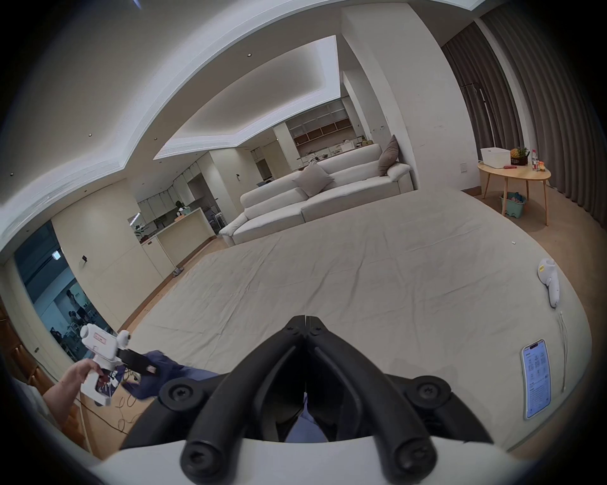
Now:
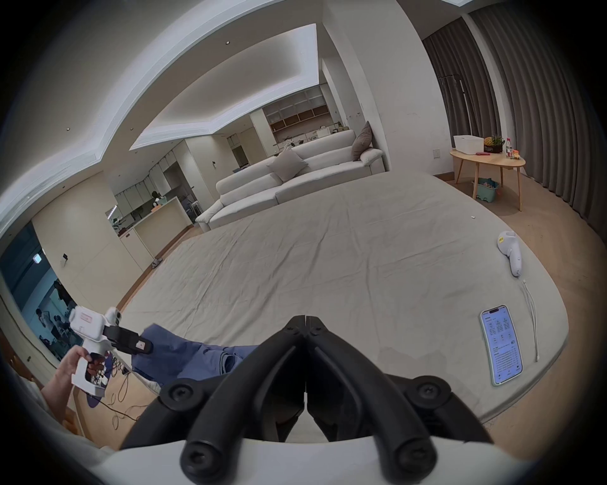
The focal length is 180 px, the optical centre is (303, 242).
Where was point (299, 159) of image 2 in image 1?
[324, 174]
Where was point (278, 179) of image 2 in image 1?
[303, 194]
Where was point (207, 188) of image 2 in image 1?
[232, 200]
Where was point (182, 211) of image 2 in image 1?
[206, 221]
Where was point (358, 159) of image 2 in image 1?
[385, 174]
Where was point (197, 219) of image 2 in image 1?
[221, 231]
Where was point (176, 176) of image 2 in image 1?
[200, 187]
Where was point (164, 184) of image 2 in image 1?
[188, 195]
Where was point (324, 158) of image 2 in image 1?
[350, 173]
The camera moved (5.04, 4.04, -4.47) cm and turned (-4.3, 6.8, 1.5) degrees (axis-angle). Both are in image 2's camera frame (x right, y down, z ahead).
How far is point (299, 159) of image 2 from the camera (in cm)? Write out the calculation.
In image 1: (324, 174)
Lens distortion: small
Corrected for the turn = (324, 174) rotated by (4.3, -6.8, -1.5) degrees = (301, 158)
Shift in x = 301 - 299 = 2 px, too small to triangulate
Estimated depth ≈ 229.4 cm
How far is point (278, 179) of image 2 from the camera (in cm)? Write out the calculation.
In image 1: (303, 194)
Lens distortion: small
Corrected for the turn = (303, 194) rotated by (4.3, -6.8, -1.5) degrees = (280, 179)
Shift in x = 280 - 278 = 2 px, too small to triangulate
Estimated depth ≈ 245.4 cm
